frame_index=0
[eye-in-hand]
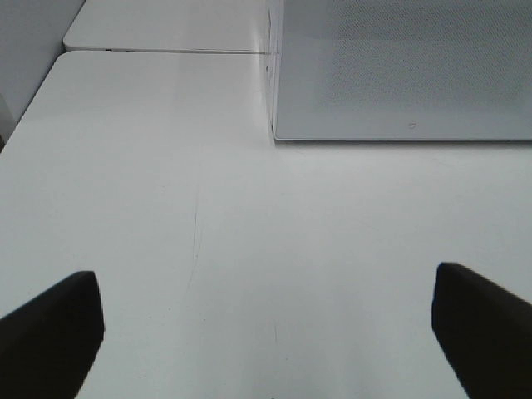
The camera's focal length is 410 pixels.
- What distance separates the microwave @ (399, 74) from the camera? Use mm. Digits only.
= 467
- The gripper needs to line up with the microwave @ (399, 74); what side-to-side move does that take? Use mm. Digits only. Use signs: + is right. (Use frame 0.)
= 158
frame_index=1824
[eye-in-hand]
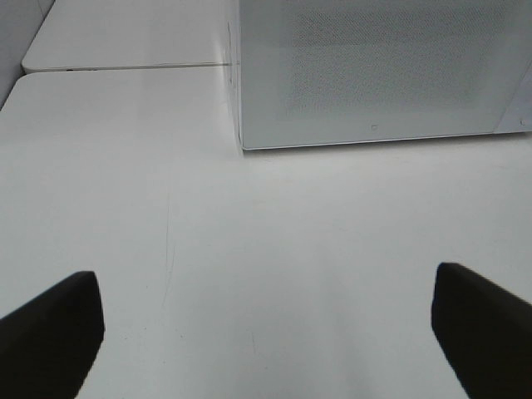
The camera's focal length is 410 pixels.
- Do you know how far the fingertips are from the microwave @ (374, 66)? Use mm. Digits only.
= 368
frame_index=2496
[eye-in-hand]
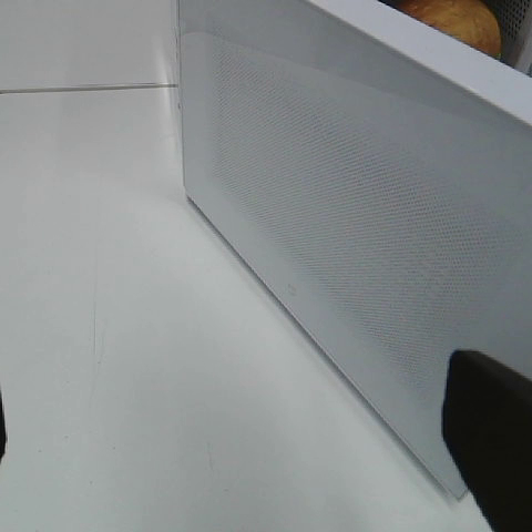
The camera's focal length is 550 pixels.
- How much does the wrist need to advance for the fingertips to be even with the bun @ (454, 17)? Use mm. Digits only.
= 367
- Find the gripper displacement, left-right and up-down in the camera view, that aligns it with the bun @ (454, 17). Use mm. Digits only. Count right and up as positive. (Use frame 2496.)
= 191, 84
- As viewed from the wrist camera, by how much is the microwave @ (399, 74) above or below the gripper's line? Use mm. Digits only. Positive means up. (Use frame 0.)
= 19
